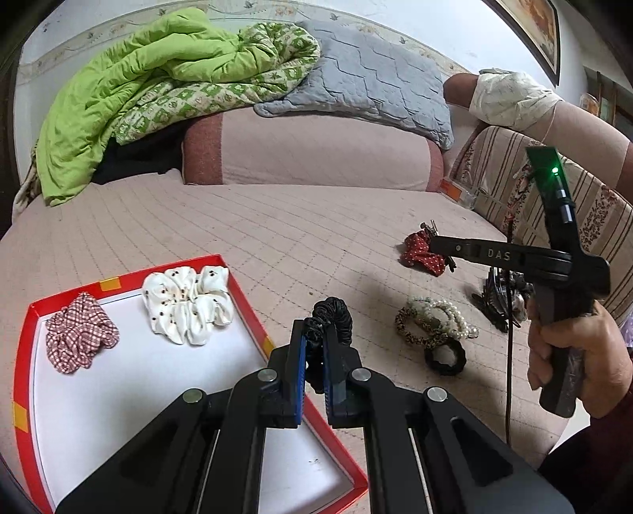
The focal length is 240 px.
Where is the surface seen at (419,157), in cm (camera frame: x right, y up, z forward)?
(32.8, 33.7, 65.8)

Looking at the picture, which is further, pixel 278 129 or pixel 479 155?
pixel 479 155

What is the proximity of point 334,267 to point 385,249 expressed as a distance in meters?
0.111

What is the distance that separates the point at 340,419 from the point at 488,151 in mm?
870

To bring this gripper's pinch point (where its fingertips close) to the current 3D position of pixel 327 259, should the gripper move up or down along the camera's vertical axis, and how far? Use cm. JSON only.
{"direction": "up", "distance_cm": 4.2}

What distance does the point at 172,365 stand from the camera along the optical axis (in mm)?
165

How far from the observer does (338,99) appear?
506mm

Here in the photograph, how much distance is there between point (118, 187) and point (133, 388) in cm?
46.6

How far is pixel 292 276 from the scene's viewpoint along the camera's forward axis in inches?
11.66

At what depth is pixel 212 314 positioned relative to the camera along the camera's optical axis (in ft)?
0.617

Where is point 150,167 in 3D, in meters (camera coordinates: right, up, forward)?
(-0.403, 0.240, 0.464)

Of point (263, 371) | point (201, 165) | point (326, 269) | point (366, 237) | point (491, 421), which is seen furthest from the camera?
point (201, 165)

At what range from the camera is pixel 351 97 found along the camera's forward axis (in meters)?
0.516

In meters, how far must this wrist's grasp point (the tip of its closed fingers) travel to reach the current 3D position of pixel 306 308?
0.129

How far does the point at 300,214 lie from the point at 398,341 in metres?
0.273

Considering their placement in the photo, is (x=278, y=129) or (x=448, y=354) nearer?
(x=448, y=354)

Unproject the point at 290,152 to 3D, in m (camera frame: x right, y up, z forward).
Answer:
(-0.057, 0.270, 0.537)

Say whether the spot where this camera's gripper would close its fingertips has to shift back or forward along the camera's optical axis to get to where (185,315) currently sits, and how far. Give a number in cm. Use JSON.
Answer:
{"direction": "forward", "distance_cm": 5.4}

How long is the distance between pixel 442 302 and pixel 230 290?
0.878ft

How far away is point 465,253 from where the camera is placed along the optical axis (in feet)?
0.587

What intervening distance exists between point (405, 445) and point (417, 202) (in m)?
0.635

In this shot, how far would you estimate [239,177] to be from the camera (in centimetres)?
52.9

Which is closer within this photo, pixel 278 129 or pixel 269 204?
pixel 269 204

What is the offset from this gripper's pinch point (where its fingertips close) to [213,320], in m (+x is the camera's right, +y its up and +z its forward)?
(-0.085, -0.012, 0.057)

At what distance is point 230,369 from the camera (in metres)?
0.178

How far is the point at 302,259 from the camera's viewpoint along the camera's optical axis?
0.325 m

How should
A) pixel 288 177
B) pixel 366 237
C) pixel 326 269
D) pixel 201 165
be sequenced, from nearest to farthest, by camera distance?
pixel 326 269
pixel 366 237
pixel 201 165
pixel 288 177
